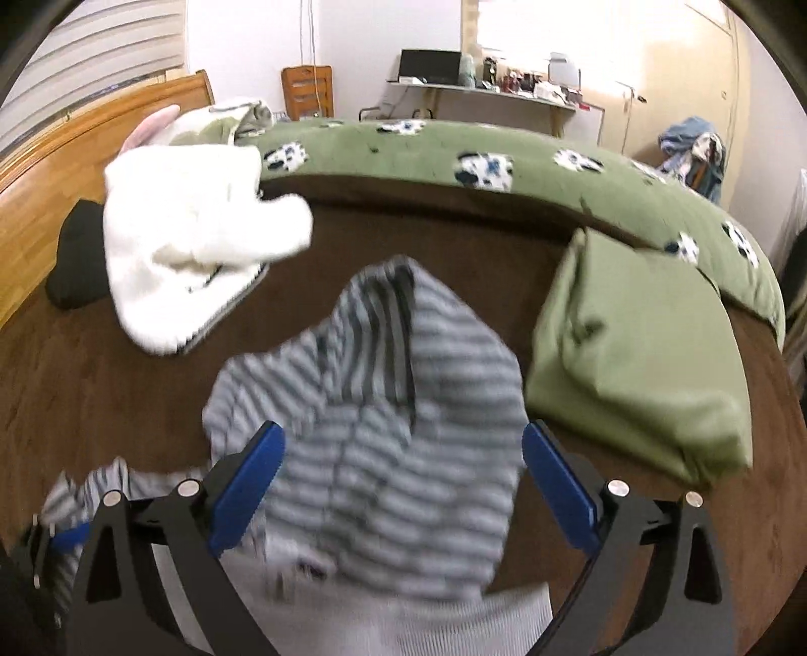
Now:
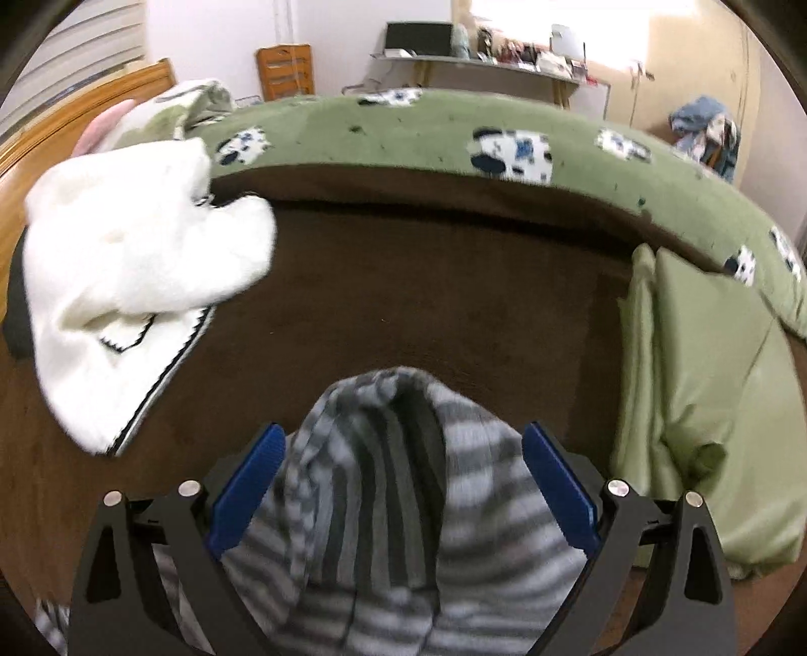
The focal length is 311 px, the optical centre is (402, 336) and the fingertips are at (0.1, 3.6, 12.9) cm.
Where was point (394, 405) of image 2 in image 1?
[393, 284]
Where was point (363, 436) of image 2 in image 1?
[374, 307]
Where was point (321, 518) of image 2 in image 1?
[345, 356]
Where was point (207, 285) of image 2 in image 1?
[264, 249]
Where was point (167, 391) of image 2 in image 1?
[233, 311]
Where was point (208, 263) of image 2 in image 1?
[266, 235]
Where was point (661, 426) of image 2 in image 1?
[571, 325]
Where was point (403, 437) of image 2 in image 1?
[397, 304]
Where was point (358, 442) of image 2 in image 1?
[371, 310]
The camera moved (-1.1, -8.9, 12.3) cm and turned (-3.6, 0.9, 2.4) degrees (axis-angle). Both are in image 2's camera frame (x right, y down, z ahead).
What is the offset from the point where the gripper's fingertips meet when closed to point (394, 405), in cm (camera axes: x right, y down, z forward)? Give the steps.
Same point in image 1: (393, 284)
Lens distortion: small
With the camera's turn undone = (393, 284) rotated by (3.6, -0.9, -2.4) degrees = (385, 264)
Disparity in y = 264 − 405 = -141 px
Pixels from centre = 264 − 336 = -72 px
Depth = (focal length × move down − pixels from centre × move ahead) ÷ disparity = (311 × (-8.9) − (-72) × 12.3) ÷ (-141) = (-2767.9 − (-885.6)) ÷ (-141) = -1882.3 ÷ (-141) = 13.3 cm
Right of the camera = (x − centre x) × depth ÷ focal length = (394 − 402) × 13.3 ÷ 311 = -0.3 cm
Down from the camera = (y − centre y) × depth ÷ focal length = (405 − 336) × 13.3 ÷ 311 = 3.0 cm
From the fingertips = (right, down, depth) − fingertips = (-0.3, 3.0, 13.3) − (0.1, 3.6, 12.9) = (-0.4, -0.6, 0.4) cm
Is that point where the fingertips would close? maybe
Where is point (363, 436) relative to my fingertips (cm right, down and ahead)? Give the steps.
Same point in image 1: (374, 307)
Lens distortion: small
With the camera's turn undone = (374, 307) rotated by (3.6, -0.9, -2.4) degrees = (367, 288)
Disparity in y = 288 − 436 = -148 px
Pixels from centre = 288 − 336 = -48 px
Depth = (focal length × move down − pixels from centre × move ahead) ÷ disparity = (311 × (-8.9) − (-48) × 12.3) ÷ (-148) = (-2767.9 − (-590.4)) ÷ (-148) = -2177.5 ÷ (-148) = 14.7 cm
Right of the camera ≈ -1.9 cm
Down from the camera ≈ 4.9 cm
From the fingertips = (right, down, depth) − fingertips = (-1.9, 4.9, 14.7) − (0.1, 3.6, 12.9) = (-2.0, 1.3, 1.8) cm
Is that point where the fingertips would close? maybe
